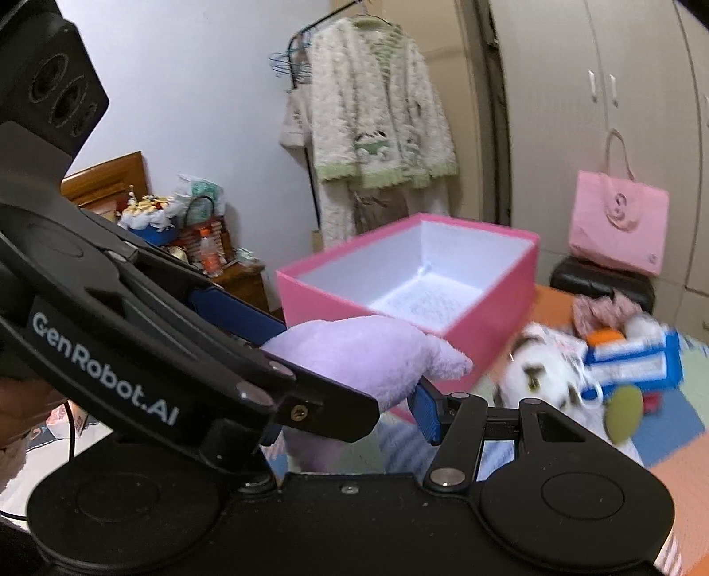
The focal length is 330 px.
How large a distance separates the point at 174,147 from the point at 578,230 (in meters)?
1.52

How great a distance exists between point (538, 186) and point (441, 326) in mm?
843

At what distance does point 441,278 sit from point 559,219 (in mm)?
723

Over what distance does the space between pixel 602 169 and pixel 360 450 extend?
1066 mm

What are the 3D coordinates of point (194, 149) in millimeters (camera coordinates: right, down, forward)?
(-662, -675, 1184)

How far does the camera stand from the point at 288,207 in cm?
157.5

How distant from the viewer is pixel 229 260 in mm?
1203

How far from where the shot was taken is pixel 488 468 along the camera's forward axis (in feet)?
0.75

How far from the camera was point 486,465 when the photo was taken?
23.3 cm

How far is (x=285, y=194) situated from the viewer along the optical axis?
1.54 metres

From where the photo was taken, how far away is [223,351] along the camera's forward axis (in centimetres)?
7.2

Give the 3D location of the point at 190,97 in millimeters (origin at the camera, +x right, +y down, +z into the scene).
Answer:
(-671, -891, 1072)

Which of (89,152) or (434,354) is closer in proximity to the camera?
(434,354)

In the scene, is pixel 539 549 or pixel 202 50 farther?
pixel 202 50

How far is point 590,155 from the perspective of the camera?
745mm

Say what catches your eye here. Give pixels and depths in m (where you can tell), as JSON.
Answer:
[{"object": "patchwork desk", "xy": [683, 452]}, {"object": "white plush cat", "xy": [536, 377], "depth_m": 0.236}]

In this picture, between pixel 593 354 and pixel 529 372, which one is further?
pixel 593 354

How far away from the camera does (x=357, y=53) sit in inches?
33.07
